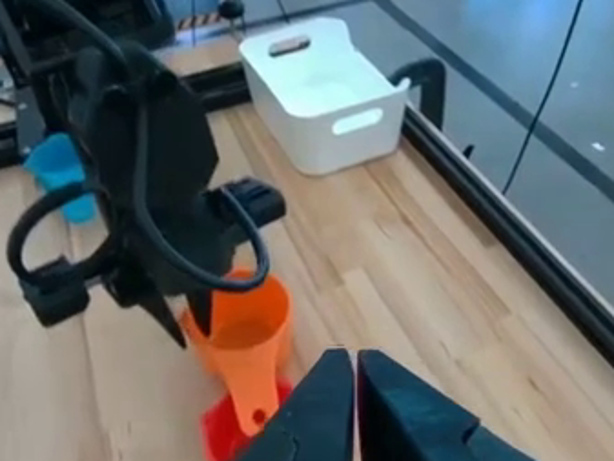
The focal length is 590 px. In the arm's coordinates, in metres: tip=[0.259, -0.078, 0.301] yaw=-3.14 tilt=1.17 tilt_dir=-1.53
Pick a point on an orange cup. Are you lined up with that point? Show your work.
Orange cup: pixel (248, 359)
Spot straight below the gripper: below the picture
Gap right in the picture ~ -0.070 m
Gap up in the picture ~ 0.196 m
Picture right, in the arm's axes = (cos(yaw), sin(yaw)) = (cos(-3.14), sin(-3.14)) = (-1.000, -0.002)
Picture up, in the arm's axes = (-sin(yaw), cos(yaw)) = (0.002, -1.000)
Move = gap right * picture right + gap up * picture up = -0.070 * (-1.000, -0.002) + 0.196 * (0.002, -1.000) = (0.070, -0.196) m
Target = tip + move = (0.259, -0.078) + (0.070, -0.196) = (0.329, -0.274) m
Distance to move = sqrt(0.070**2 + (-0.196)**2) = 0.208 m
Lined up (within 0.02 m)? 0.208 >= 0.02, so no
